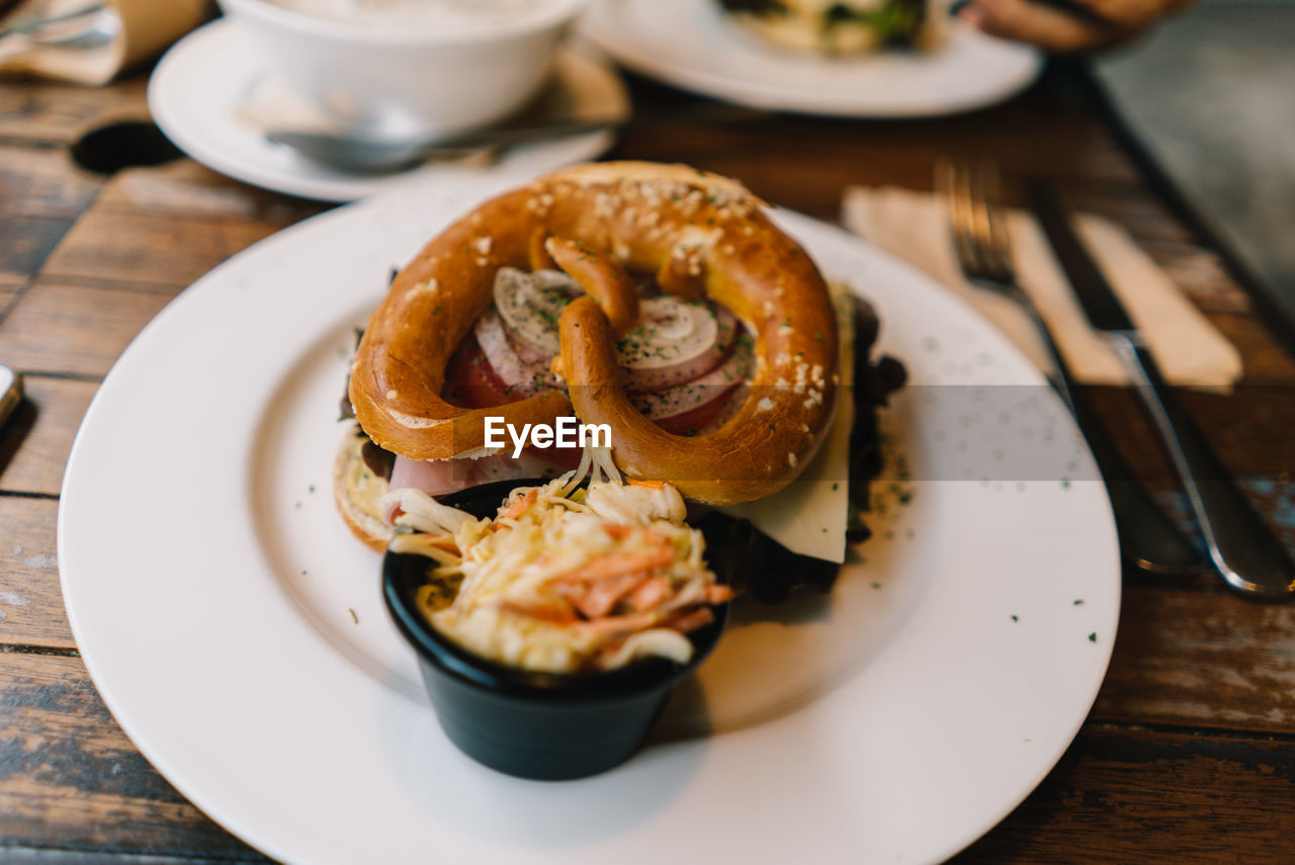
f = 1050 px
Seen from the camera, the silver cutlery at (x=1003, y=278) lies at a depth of 359 millimeters.
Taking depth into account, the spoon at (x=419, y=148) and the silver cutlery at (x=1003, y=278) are 208 millimeters apart.
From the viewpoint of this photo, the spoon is 368 millimeters away.
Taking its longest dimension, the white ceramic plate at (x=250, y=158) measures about 170 millimeters.
